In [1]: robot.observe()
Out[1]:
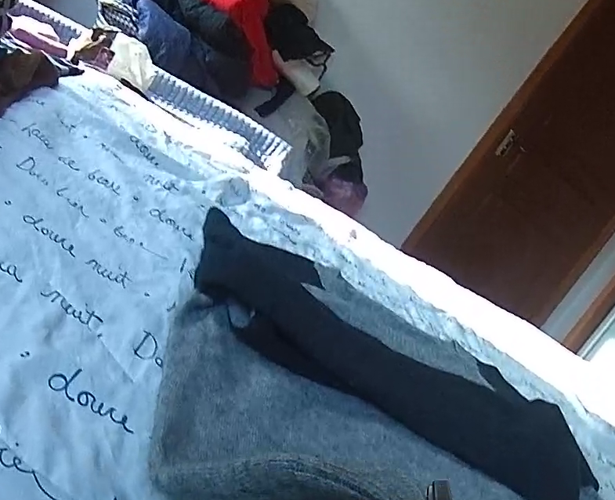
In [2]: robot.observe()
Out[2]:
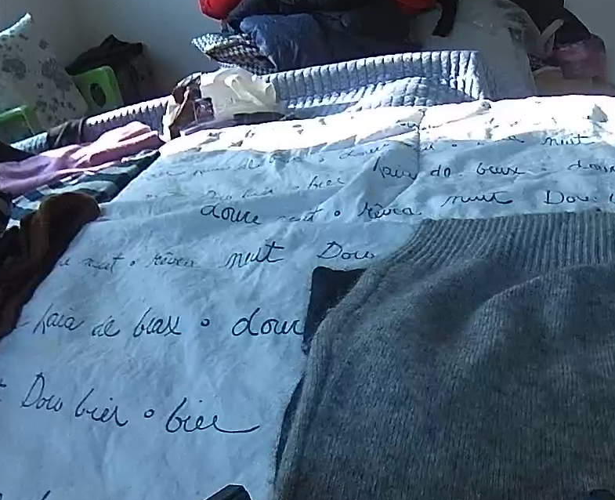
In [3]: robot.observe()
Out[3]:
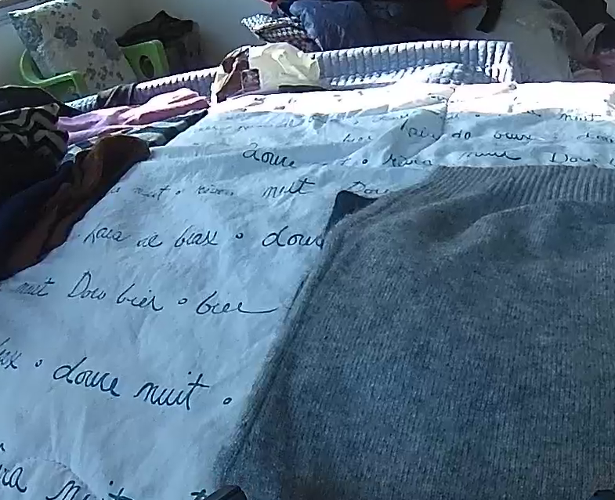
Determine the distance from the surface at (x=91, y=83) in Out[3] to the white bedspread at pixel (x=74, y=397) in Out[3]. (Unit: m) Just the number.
2.04
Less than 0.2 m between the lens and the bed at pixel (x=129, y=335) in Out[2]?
no
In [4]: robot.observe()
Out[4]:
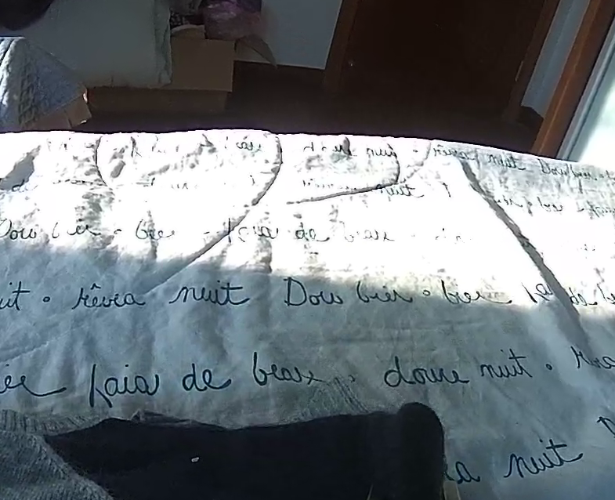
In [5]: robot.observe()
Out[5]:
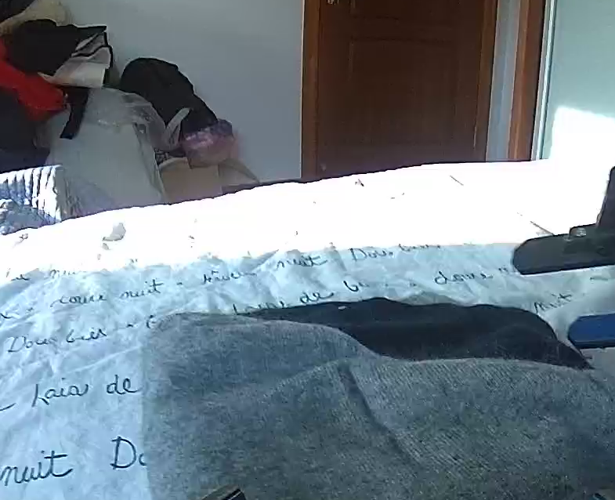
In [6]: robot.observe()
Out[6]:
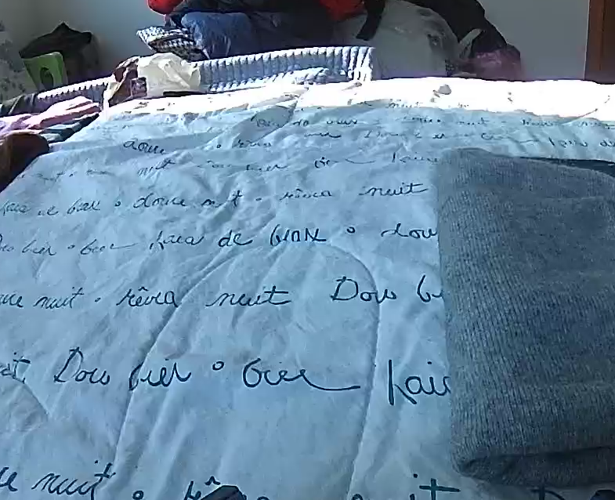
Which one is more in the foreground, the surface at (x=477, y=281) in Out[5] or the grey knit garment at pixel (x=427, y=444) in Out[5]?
grey knit garment at pixel (x=427, y=444) in Out[5]
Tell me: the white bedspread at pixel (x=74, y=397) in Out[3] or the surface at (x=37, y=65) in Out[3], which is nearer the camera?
white bedspread at pixel (x=74, y=397) in Out[3]
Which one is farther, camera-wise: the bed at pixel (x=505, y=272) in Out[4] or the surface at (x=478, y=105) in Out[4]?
surface at (x=478, y=105) in Out[4]
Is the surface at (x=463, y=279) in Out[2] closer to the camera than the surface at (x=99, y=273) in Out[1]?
yes
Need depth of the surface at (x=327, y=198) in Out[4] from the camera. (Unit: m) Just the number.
0.44
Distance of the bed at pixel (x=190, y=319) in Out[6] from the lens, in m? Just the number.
0.27
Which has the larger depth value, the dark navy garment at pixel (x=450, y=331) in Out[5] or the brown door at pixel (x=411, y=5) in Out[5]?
brown door
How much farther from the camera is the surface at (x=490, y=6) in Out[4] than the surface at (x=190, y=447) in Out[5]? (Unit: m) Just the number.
2.00
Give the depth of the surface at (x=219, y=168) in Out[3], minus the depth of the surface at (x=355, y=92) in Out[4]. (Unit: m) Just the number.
-1.86
